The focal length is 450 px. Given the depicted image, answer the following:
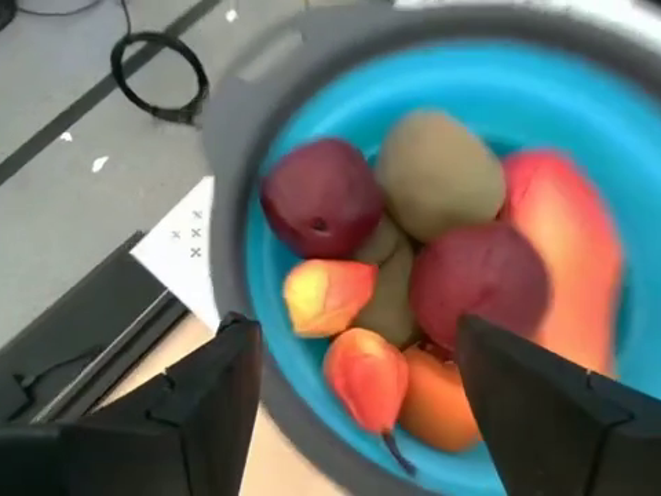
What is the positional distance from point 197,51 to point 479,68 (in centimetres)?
156.6

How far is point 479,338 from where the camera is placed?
0.306 ft

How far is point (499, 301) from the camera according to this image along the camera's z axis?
0.14 m

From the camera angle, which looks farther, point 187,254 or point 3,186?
point 3,186

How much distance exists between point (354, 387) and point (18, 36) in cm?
205.7

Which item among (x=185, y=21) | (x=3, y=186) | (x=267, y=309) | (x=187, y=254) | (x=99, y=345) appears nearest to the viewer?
(x=267, y=309)

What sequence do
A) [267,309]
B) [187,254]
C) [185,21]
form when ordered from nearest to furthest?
[267,309] → [187,254] → [185,21]

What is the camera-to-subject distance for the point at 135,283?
0.38 m

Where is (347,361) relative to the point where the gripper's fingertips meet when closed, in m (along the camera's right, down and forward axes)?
(-0.001, 0.019, 0.045)

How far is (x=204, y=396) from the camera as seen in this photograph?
0.07 m

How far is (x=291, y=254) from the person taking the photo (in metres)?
0.17

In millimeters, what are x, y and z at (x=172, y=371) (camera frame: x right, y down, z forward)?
(-27, 21, 74)

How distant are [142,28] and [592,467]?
6.204ft

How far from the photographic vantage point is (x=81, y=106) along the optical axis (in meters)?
1.49

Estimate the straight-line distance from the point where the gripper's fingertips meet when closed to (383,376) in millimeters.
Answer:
48

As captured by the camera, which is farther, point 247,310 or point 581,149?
point 581,149

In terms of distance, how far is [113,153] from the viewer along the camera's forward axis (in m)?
1.42

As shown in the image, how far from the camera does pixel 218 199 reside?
159 millimetres

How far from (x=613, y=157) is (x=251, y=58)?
0.16 meters

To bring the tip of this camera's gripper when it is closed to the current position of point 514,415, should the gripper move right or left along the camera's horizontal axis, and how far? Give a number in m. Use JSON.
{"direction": "right", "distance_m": 0.027}

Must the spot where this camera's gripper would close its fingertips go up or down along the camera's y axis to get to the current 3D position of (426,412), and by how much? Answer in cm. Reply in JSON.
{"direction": "down", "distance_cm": 3.8}

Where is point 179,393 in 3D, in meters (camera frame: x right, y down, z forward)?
(-0.023, 0.022, 0.066)

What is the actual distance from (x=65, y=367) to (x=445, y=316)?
13.07 inches

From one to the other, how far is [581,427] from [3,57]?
2090mm

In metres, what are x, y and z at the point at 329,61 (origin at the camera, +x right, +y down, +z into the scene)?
(0.000, -0.076, 0.183)

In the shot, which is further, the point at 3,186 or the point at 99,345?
the point at 3,186

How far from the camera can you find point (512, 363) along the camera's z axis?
0.265 feet
